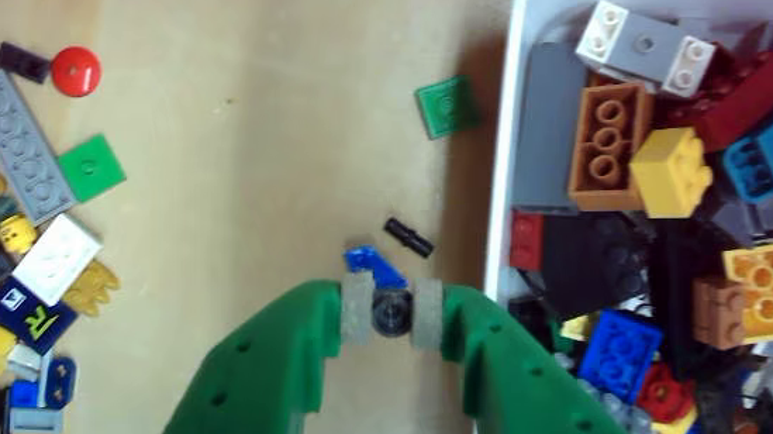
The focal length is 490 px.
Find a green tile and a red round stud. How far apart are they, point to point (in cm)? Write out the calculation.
Green tile: at (90, 165), depth ≈ 19.0 cm
Red round stud: at (73, 66), depth ≈ 18.9 cm
Gap in the image plane ≈ 3.9 cm
Depth gap = 19.0 - 18.9 = 0.1 cm
Straight-line distance = √(gap in the image plane² + depth gap²) = √(3.9² + 0.1²) = 3.9 cm
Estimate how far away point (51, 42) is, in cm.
19.6
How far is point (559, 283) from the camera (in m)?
0.160
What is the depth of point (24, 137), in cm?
18.6
